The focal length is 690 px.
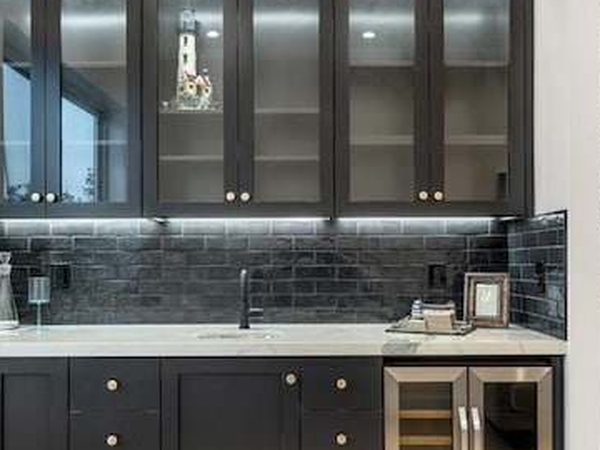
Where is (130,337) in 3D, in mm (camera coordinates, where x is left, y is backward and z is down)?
(643, -2636, 429)

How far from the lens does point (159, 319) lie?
3135 mm

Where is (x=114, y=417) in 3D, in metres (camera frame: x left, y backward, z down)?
(0.66, -2.45, 0.68)

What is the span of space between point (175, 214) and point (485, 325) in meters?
1.37

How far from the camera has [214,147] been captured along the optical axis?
2.83 metres

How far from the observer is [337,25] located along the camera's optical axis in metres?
2.82

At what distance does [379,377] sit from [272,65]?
1306mm

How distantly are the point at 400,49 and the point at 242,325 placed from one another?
4.30 ft

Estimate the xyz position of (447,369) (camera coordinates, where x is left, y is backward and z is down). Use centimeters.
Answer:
(-52, -243, 51)

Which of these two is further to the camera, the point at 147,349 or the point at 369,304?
the point at 369,304

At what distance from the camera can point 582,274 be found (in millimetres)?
2395

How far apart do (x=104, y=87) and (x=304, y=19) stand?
85cm

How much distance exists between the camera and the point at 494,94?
2.79m

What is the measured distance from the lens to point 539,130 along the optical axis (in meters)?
2.72

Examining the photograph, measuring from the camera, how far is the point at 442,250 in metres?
3.13

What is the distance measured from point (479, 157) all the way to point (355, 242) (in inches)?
26.9

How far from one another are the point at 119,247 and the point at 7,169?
1.91 ft

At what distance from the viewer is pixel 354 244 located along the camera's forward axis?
314 cm

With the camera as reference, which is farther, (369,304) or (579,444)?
(369,304)

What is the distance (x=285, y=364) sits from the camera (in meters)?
2.45
